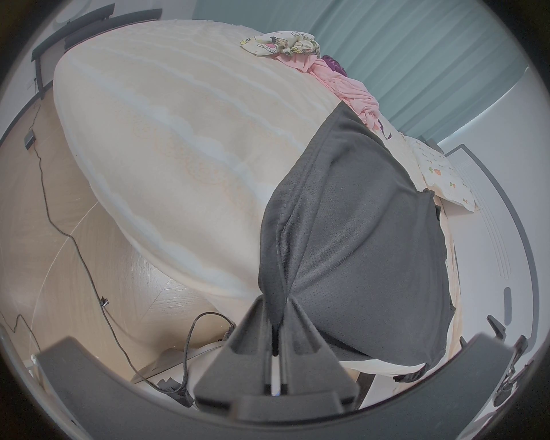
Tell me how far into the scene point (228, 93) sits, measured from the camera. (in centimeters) About 13.2 cm.
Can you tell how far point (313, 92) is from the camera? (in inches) The camera is 9.7 in from point (313, 92).
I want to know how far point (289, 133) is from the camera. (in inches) It's roughly 5.6 in from the lens.
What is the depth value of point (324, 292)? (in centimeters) Close to 9.4 cm.
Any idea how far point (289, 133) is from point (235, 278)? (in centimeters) Just about 14.5 cm.
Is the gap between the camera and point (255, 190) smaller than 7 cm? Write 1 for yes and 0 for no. 0
